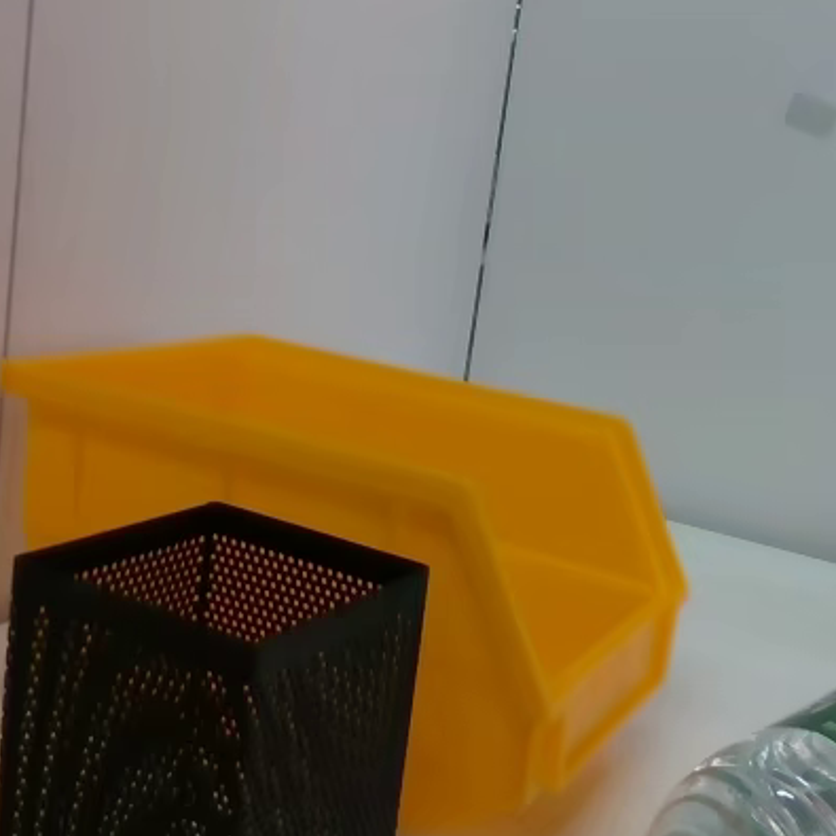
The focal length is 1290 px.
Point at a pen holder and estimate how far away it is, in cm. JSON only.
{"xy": [208, 724], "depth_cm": 27.1}
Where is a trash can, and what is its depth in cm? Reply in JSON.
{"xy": [369, 557], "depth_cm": 33.0}
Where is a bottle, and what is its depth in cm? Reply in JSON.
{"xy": [832, 777], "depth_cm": 37.3}
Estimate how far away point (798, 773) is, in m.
0.371
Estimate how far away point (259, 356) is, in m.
0.549
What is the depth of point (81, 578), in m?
0.311
